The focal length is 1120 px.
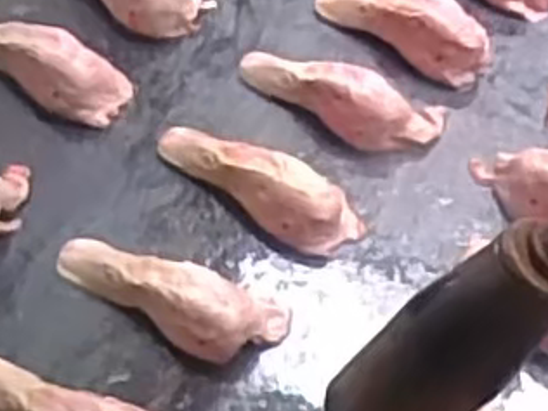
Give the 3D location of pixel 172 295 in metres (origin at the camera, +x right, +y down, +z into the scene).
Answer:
(-0.057, 0.051, 0.642)

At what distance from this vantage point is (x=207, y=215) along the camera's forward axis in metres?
0.714

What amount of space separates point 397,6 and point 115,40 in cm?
19.8

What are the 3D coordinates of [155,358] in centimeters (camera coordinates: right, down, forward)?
(-6.8, 8.8, 65.5)

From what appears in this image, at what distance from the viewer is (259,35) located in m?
0.781

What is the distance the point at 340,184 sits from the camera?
2.335ft

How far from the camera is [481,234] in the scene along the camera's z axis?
68.8 centimetres

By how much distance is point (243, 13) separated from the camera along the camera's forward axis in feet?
2.605

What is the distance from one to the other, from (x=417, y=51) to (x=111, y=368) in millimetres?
297

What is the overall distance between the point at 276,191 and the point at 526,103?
191mm

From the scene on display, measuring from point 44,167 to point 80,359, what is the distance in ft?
0.482

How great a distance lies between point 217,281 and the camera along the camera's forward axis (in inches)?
25.13

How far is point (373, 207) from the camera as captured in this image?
2.292 ft

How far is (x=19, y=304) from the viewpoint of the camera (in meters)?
0.681

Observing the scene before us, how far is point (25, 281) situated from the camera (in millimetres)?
690

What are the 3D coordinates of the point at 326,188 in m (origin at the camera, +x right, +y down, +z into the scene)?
(0.032, -0.011, 0.678)

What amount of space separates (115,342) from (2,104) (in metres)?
0.204

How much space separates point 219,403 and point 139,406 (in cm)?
4.4
